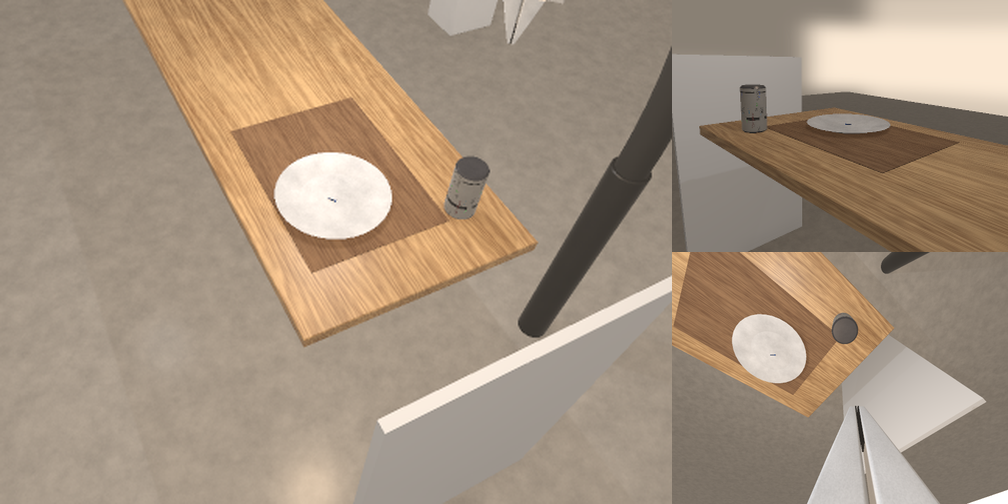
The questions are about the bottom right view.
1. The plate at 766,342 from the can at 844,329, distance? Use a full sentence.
In the real scene, the plate at 766,342 and the can at 844,329 are separated by 29.0 cm, point to point.
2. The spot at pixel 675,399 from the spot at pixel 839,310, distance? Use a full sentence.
In the real scene, the spot at pixel 675,399 and the spot at pixel 839,310 are separated by 198.1 cm, point to point.
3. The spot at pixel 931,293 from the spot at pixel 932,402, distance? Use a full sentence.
In the real scene, the spot at pixel 931,293 and the spot at pixel 932,402 are separated by 92.6 cm, point to point.
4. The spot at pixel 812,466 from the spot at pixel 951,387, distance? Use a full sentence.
In the real scene, the spot at pixel 812,466 and the spot at pixel 951,387 are separated by 221.0 cm, point to point.
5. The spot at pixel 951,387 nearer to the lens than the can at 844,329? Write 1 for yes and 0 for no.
0
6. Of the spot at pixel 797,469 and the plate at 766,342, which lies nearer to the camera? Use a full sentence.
Weighing the spot at pixel 797,469 against the plate at 766,342 for camera distance, the nearer is the plate at 766,342.
